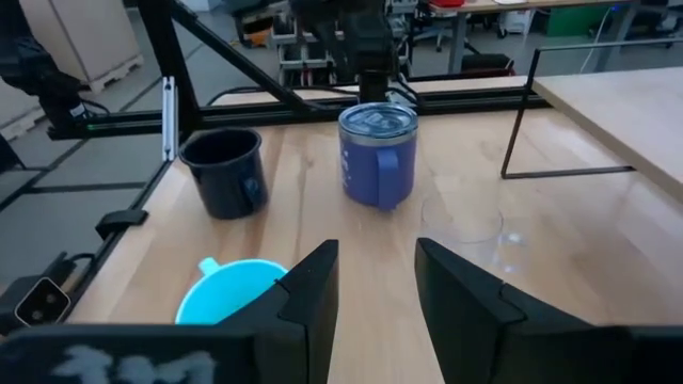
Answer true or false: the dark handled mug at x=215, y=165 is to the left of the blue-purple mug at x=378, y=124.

True.

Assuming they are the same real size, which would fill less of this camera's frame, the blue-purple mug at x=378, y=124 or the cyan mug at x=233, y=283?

The blue-purple mug.

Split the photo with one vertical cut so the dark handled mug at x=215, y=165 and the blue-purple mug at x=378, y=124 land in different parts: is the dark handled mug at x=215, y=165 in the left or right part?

Left.

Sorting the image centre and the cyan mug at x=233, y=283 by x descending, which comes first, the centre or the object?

The centre.

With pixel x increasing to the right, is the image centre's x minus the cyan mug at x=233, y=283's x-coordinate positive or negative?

Positive.

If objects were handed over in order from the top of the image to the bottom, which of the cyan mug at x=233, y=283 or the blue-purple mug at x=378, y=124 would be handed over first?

The blue-purple mug.

